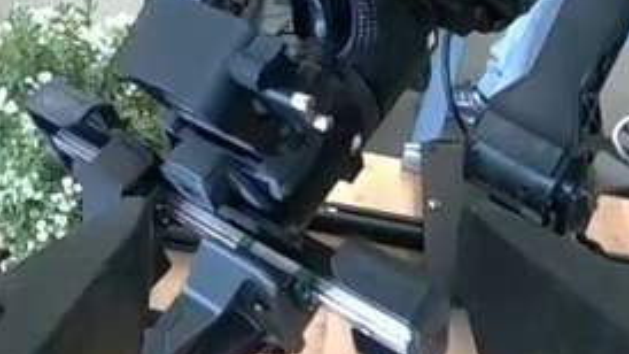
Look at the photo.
Prompt: Need depth of the point at 317,106 from the camera. Give it in cm.
Response: 23.9 centimeters

Prompt: How far is the point at 88,352 to the point at 363,79? Give it in cm.
Response: 19.8 centimeters

Prompt: Camera distance of the point at 88,352? Give it in cm.
Response: 7.4 centimeters

Prompt: Compute the depth of the point at 274,316 in camera coordinates. Give it in cm.
Response: 28.4 centimeters

Prompt: Depth reading at the point at 552,339? Give it in cm.
Response: 8.6 centimeters

Prompt: How much farther from the viewer is the point at 441,263 than the point at 249,299? Give it in cm.
Response: 30.4 centimeters

Prompt: Please determine how far apart the point at 274,316 and the point at 552,339 are. Give it in cm.
Response: 20.5 centimeters

